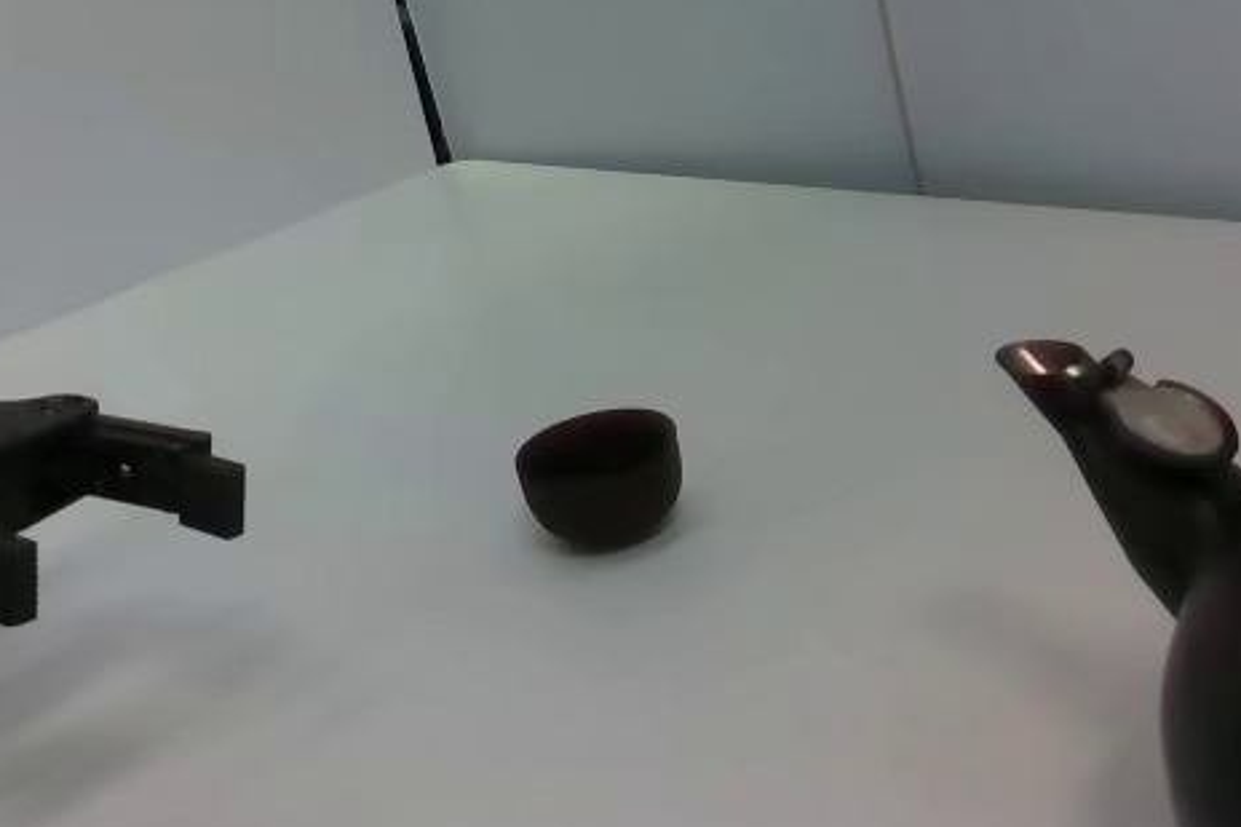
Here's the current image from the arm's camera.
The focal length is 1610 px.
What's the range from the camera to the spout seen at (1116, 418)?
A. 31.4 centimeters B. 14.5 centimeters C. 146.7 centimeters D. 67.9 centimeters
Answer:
A
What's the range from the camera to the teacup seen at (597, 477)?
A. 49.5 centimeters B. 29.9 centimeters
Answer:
A
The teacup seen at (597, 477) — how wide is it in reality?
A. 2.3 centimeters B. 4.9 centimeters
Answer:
B
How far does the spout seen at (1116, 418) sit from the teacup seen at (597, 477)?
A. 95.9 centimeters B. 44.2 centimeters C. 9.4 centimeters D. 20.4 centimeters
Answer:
D
